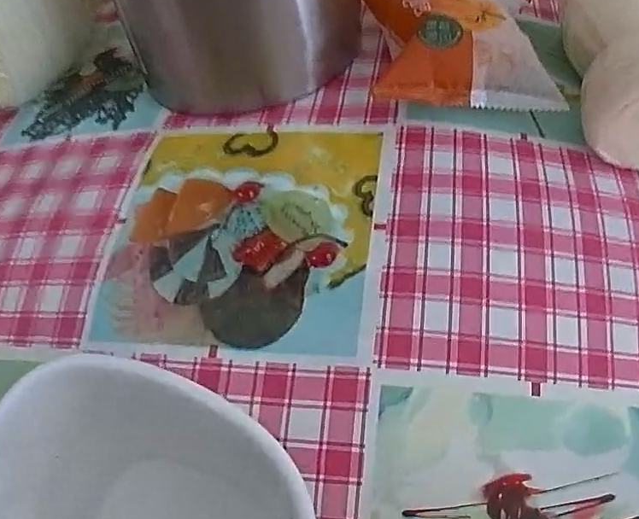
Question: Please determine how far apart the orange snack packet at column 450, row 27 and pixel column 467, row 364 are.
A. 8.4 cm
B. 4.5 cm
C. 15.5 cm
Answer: C. 15.5 cm

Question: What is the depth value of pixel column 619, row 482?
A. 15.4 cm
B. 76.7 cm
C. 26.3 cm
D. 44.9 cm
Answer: A. 15.4 cm

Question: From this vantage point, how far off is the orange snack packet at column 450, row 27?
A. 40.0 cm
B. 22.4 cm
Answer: B. 22.4 cm

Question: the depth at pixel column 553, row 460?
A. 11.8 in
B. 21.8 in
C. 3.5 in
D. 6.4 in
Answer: D. 6.4 in

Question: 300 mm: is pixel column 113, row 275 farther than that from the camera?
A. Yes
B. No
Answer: B. No

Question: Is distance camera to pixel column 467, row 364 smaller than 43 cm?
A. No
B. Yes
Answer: B. Yes

